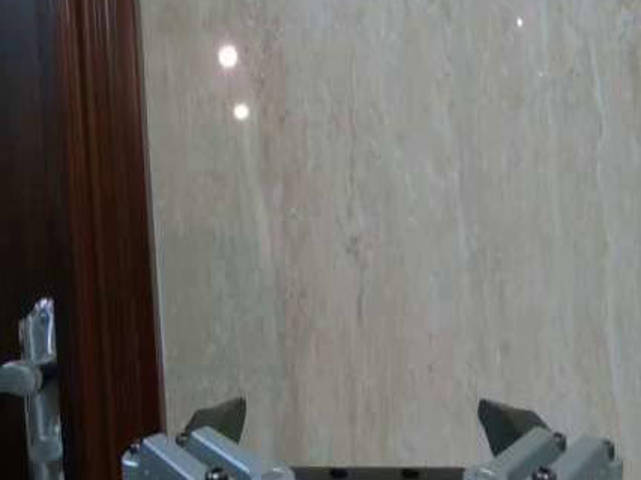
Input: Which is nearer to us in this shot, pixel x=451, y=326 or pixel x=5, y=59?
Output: pixel x=451, y=326
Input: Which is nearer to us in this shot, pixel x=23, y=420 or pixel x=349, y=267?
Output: pixel x=349, y=267
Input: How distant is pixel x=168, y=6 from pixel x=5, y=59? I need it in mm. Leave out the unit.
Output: 188
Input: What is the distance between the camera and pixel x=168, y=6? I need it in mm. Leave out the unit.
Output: 356
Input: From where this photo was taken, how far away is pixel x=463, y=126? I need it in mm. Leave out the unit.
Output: 370
